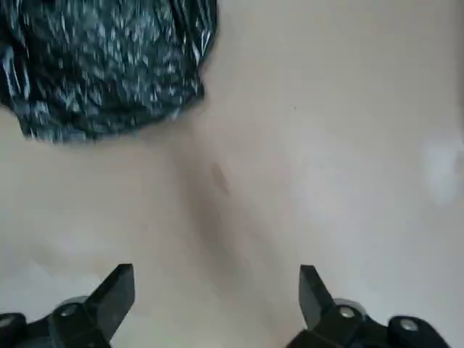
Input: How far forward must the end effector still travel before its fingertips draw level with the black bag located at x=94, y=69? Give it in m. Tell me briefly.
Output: 0.333 metres ahead.
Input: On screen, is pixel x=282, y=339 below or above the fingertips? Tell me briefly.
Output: Pixel x=282, y=339 appears below the fingertips in the picture.
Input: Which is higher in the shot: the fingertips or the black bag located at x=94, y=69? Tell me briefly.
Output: The black bag located at x=94, y=69 is higher in the shot.
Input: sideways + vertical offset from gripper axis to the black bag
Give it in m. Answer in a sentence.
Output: The move is 0.229 metres left and 0.191 metres up.
